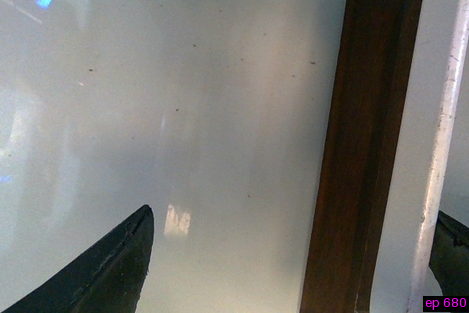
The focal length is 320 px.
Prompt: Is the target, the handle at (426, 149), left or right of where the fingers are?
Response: Right

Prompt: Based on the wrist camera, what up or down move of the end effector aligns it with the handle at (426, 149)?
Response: Up by 2.6cm

